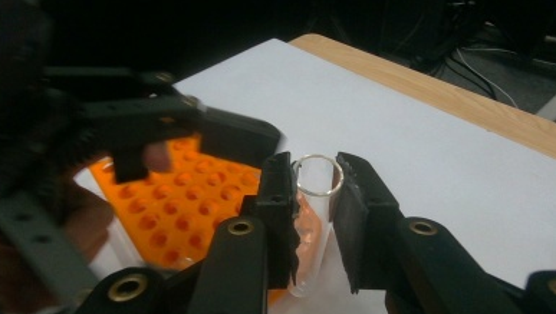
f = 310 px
Determine whether pixel x=364, y=56 is positioned at a distance of less than 120 cm from the camera. -> yes
Work out which of pixel x=323, y=22 and pixel x=99, y=257 is closer to the camera. -> pixel x=99, y=257
What is the distance between the camera and pixel x=61, y=112? -> 12.6 cm
How far are pixel x=443, y=16 and pixel x=415, y=212 from each other? -> 148.5 cm
Between pixel x=415, y=212 and pixel x=538, y=72, which is further from where the shot was taken? -> pixel x=538, y=72
what depth is pixel x=443, y=16 at -> 143.9 cm
Give me the direct distance from pixel x=99, y=257 to pixel x=364, y=56. -> 50.0 cm
